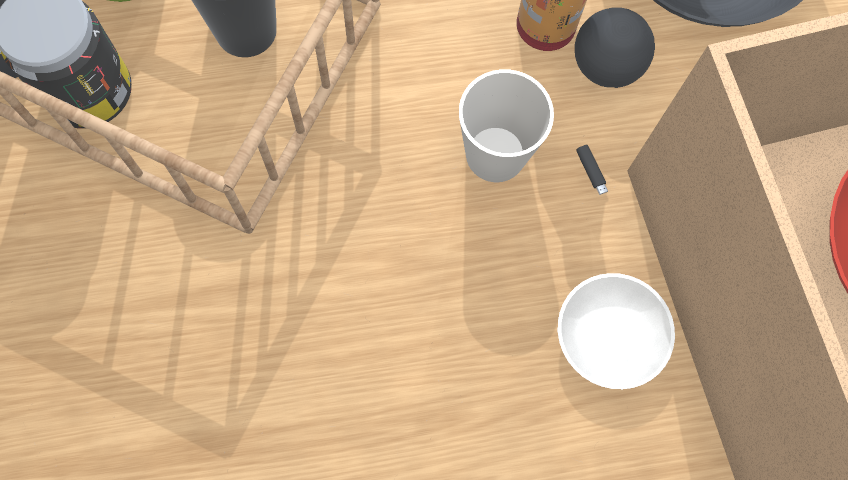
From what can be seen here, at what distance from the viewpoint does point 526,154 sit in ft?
2.33

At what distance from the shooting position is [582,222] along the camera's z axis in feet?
2.57

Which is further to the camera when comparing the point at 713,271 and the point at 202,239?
the point at 202,239

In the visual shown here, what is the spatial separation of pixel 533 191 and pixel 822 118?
24.4 cm

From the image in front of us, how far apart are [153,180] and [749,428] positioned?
50.2 centimetres

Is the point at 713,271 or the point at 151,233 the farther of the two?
the point at 151,233

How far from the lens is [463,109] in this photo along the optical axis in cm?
72.2

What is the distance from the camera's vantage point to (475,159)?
747mm

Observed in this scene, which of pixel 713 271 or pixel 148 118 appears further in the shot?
pixel 148 118

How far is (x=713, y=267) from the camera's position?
2.179 feet

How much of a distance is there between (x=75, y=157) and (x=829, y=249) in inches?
24.98

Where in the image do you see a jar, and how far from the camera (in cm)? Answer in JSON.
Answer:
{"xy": [65, 55], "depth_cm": 69.0}

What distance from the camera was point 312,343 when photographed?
74.8 centimetres

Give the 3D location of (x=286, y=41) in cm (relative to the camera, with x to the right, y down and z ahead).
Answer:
(-12.1, -17.5, 82.5)

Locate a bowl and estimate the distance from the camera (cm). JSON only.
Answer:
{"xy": [616, 331], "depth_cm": 75.2}

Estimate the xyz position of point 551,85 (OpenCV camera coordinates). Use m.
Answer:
(0.111, -0.135, 0.818)

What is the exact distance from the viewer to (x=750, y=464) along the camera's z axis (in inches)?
27.02

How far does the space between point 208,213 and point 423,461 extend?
26.4 cm

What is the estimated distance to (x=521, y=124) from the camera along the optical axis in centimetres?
77.9
